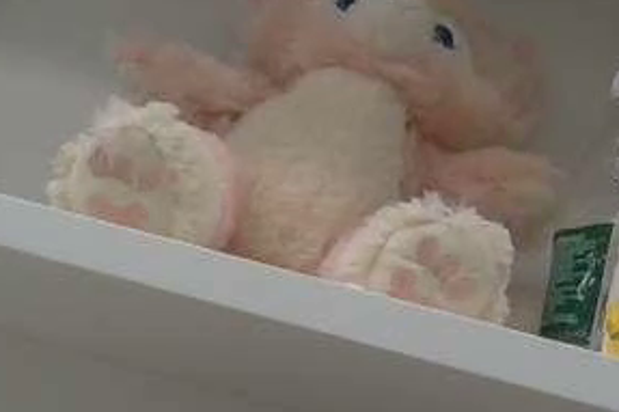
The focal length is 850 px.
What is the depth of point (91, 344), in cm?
47.8
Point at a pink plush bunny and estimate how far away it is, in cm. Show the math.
Position in the image: (348, 158)
Edge pixels: (123, 55), (549, 167)
Apparent size = √((549 - 123)² + (167 - 55)²) = 440 px
Physical size ≈ 23.4 cm
Distance from the camera = focal length · physical size / apparent size = 850 · 23.4 / 440 = 45.2 cm
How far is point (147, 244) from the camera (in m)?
0.284
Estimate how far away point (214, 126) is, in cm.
44.7
